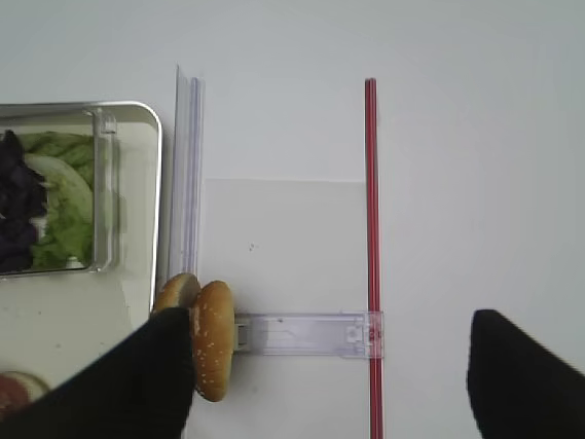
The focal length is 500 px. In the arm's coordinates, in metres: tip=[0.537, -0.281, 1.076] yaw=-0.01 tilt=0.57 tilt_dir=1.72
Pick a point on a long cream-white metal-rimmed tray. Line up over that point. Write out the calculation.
Long cream-white metal-rimmed tray: at (60, 320)
Spot straight below the gripper: (364, 314)
Error right in the picture ≈ -0.265 m
Error up in the picture ≈ -0.008 m
Picture right, in the arm's axes = (cos(yaw), sin(yaw)) = (cos(-0.01), sin(-0.01)) = (1.000, -0.010)
Picture up, in the arm's axes = (-sin(yaw), cos(yaw)) = (0.010, 1.000)
Move = error right × picture right + error up × picture up = -0.265 × (1.000, -0.010) + (-0.008) × (0.010, 1.000) = (-0.265, -0.005) m
Target = tip + move = (0.537, -0.281) + (-0.265, -0.005) = (0.272, -0.286) m
Distance to move = √((-0.265)² + (-0.005)²) = 0.265 m
Lined up before the move (within 0.02 m)? 0.265 ≥ 0.02, so no
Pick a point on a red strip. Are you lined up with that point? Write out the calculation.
Red strip: at (371, 85)
Spot straight below the gripper: (364, 314)
Error right in the picture ≈ 0.007 m
Error up in the picture ≈ 0.207 m
Picture right, in the arm's axes = (cos(yaw), sin(yaw)) = (cos(-0.01), sin(-0.01)) = (1.000, -0.010)
Picture up, in the arm's axes = (-sin(yaw), cos(yaw)) = (0.010, 1.000)
Move = error right × picture right + error up × picture up = 0.007 × (1.000, -0.010) + 0.207 × (0.010, 1.000) = (0.009, 0.207) m
Target = tip + move = (0.537, -0.281) + (0.009, 0.207) = (0.546, -0.074) m
Distance to move = √(0.009² + 0.207²) = 0.207 m
Lined up (within 0.02 m)? 0.207 ≥ 0.02, so no
